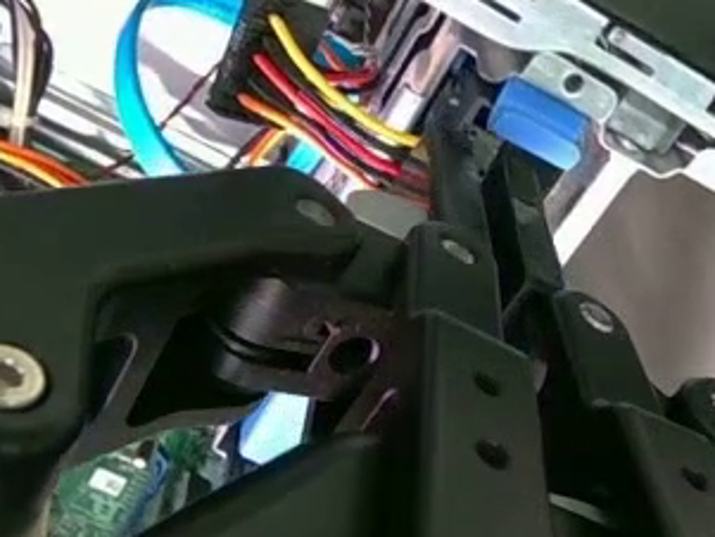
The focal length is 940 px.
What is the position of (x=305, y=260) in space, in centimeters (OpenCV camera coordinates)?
(-0.6, -0.1, 10.8)

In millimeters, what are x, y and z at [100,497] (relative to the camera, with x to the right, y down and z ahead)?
(-109, 97, 405)

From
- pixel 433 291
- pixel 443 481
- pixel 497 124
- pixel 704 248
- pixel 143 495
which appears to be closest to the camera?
pixel 443 481

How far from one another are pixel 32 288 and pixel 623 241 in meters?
0.242

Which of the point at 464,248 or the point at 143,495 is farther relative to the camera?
the point at 143,495

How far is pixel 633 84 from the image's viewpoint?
0.147 metres

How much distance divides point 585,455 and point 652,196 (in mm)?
201

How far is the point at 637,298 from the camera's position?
0.271 metres

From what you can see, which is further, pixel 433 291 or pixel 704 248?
pixel 704 248

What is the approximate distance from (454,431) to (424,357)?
0.012m

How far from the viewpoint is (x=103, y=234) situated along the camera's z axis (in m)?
0.093

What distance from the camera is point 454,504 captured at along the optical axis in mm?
75

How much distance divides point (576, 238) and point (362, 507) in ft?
0.357

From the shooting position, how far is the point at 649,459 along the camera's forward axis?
9.4cm

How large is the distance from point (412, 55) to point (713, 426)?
0.101m

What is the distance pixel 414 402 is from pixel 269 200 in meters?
0.034

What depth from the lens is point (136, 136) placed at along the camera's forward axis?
6.70 inches

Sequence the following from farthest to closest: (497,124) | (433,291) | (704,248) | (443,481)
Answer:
(704,248)
(497,124)
(433,291)
(443,481)

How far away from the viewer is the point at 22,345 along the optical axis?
7.6cm

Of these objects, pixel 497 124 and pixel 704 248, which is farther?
pixel 704 248

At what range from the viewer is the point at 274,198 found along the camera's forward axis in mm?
112

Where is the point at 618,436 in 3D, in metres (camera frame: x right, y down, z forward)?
(0.028, 0.018, 0.100)

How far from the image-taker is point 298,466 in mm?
83
